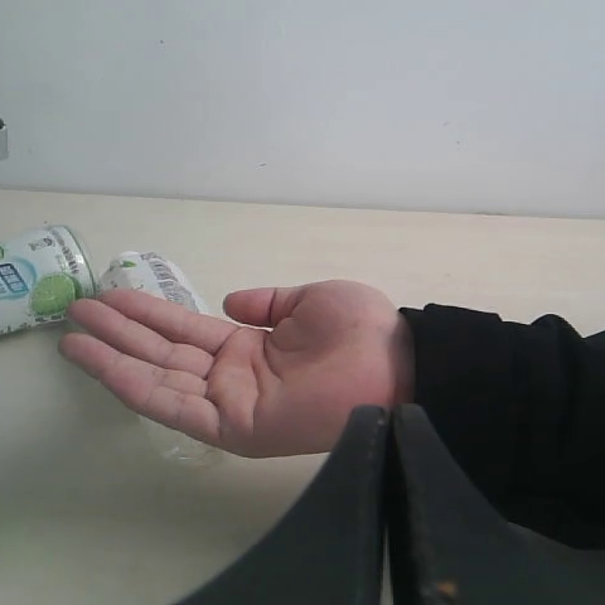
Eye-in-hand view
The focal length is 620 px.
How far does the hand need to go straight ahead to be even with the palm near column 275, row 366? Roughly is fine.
roughly 139 mm
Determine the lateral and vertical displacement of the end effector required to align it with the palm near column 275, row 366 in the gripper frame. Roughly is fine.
left: 46 mm, down: 58 mm
